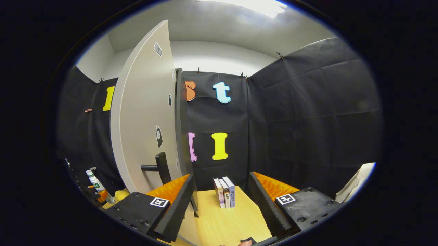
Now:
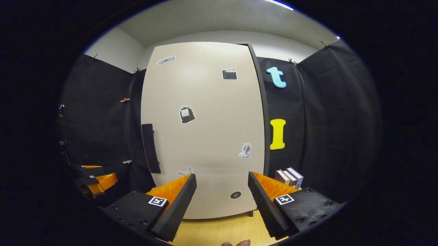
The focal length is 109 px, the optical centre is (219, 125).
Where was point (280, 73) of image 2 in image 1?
[227, 89]
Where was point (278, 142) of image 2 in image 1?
[221, 153]
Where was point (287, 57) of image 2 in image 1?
[240, 71]
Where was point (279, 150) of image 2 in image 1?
[222, 161]
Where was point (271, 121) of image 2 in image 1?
[213, 135]
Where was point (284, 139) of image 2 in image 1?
[227, 150]
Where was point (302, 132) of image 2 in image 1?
[246, 143]
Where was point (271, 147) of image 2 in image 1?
[214, 157]
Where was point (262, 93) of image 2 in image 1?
[177, 118]
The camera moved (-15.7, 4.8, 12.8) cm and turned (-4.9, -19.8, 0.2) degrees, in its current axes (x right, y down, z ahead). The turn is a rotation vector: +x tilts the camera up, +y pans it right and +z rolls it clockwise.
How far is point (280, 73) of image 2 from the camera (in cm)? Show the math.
Same point in image 1: (227, 89)
Lens distortion: too large to triangulate
Estimated depth ≈ 82.3 cm
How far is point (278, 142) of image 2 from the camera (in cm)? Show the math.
Same point in image 1: (221, 153)
Lens distortion: too large to triangulate
Estimated depth ≈ 84.6 cm
